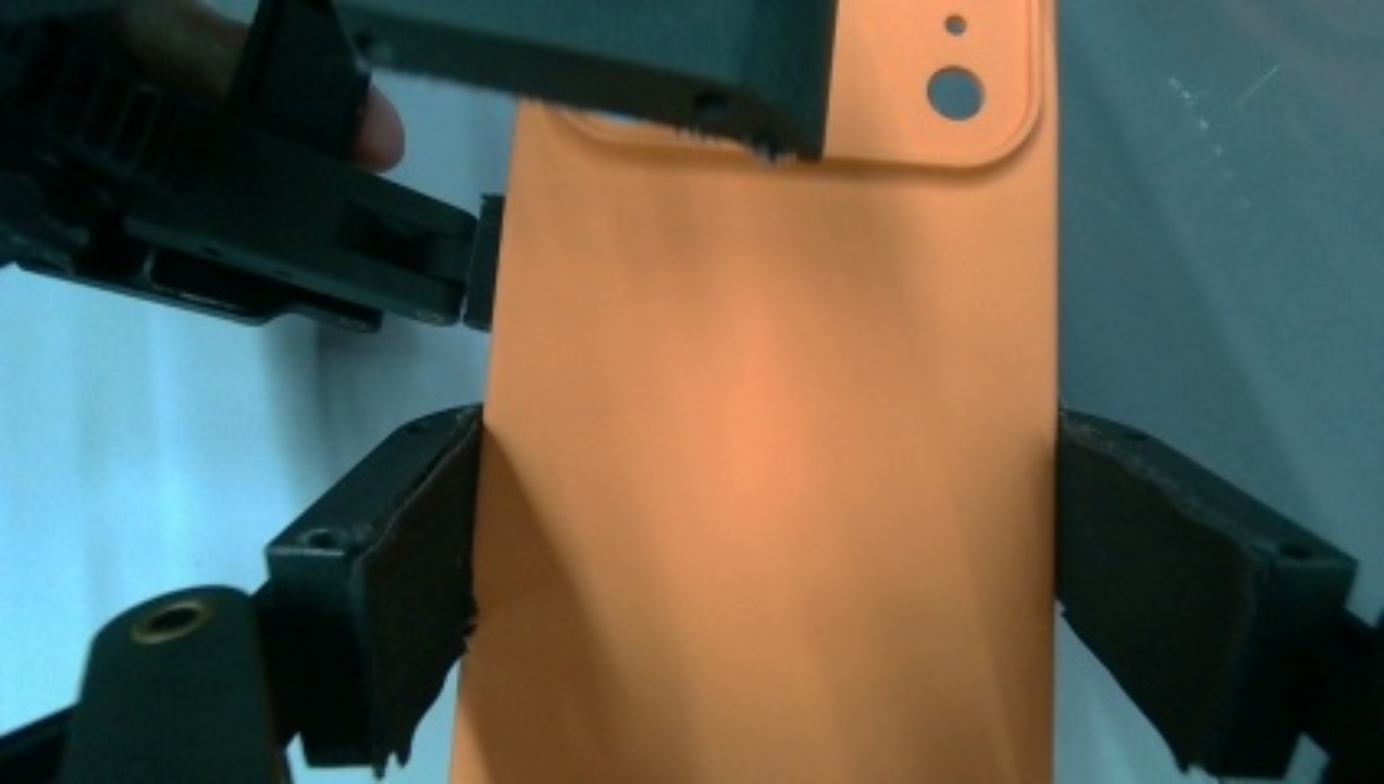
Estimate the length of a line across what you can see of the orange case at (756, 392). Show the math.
True size ≈ 6.5 cm
Edge pixels: (491, 392), (1052, 392)
Apparent size = 1052 - 491 = 561 px
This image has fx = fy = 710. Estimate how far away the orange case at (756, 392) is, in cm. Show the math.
Depth = focal length * true size / apparent size = 710 * 6.5 / 561 = 8.2 cm
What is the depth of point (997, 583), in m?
0.079
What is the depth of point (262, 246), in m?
0.106
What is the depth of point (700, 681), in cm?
7.9
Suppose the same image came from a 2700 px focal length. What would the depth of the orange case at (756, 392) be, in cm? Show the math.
Depth = focal length * true size / apparent size = 2700 * 6.5 / 561 = 31.3 cm
